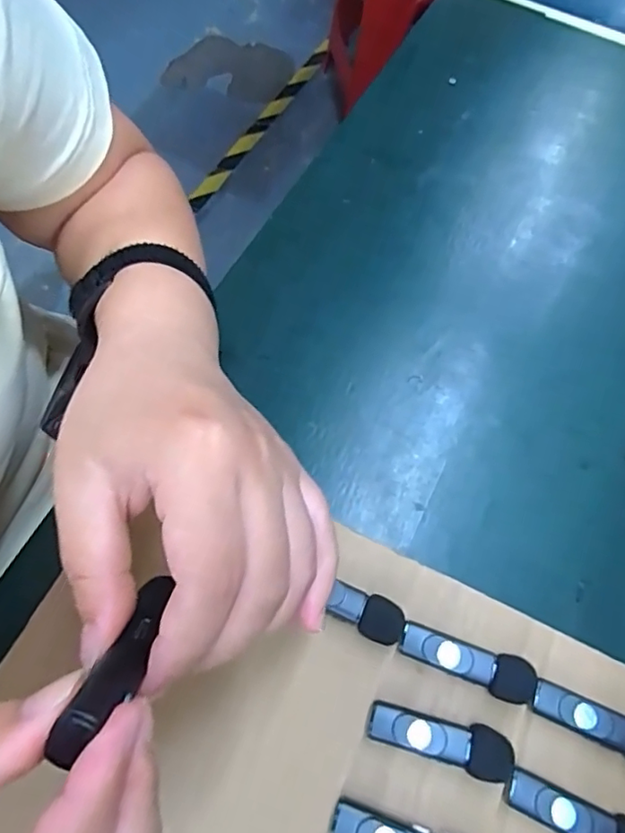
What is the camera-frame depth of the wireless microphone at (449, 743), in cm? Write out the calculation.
Edge pixels: (371, 711), (514, 764)
Physical size parallel to the image plane ≈ 6.9 cm
Size in the image = sqrt((514 - 371)^2 + (764 - 711)^2) = 153 px
Focal length ≈ 540 px
Depth = focal length * physical size / size in the image = 540 * 6.9 / 153 = 24.4 cm
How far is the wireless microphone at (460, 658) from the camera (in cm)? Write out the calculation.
Edge pixels: (399, 642), (537, 688)
Physical size parallel to the image plane ≈ 7.0 cm
Size in the image = sqrt((537 - 399)^2 + (688 - 642)^2) = 145 px
Depth = focal length * physical size / size in the image = 540 * 7.0 / 145 = 26.1 cm
